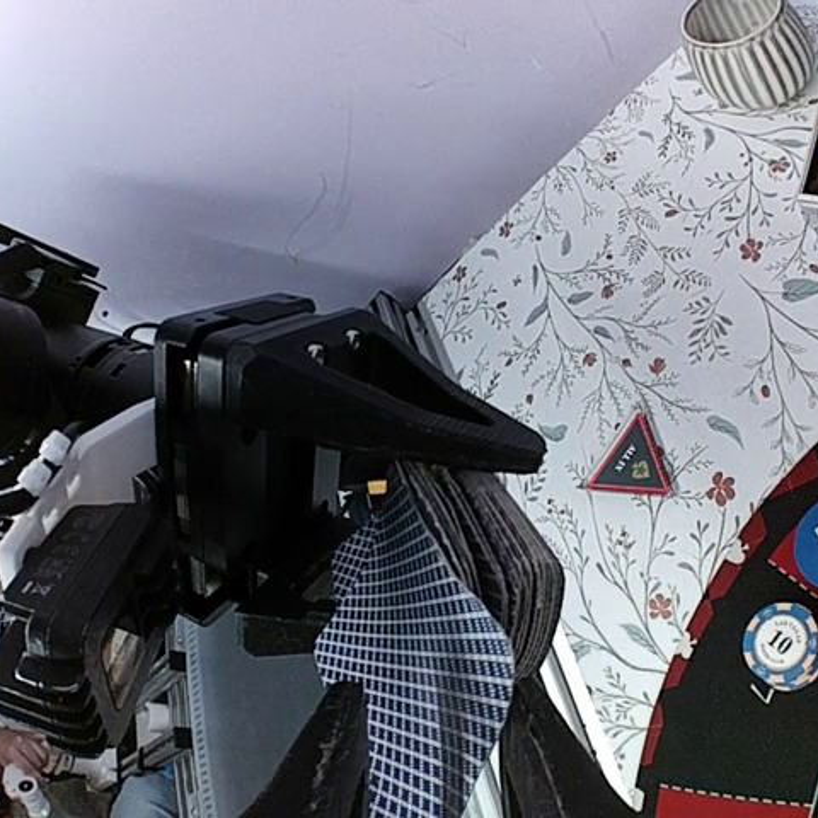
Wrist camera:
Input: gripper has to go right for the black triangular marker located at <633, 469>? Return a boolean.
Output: True
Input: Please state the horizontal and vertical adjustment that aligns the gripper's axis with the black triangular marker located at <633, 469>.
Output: The gripper should go 132 mm to the right and 101 mm down.
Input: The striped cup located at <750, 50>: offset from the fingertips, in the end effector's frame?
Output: Measured from the fingertips in the gripper's frame, the striped cup located at <750, 50> lies 223 mm to the right, 178 mm up and 315 mm forward.
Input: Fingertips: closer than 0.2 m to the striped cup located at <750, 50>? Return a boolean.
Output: False
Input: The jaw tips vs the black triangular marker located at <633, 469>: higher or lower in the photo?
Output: In the photo, the jaw tips appear lower than the black triangular marker located at <633, 469>.
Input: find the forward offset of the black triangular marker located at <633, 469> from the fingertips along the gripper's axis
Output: About 240 mm, forward only.
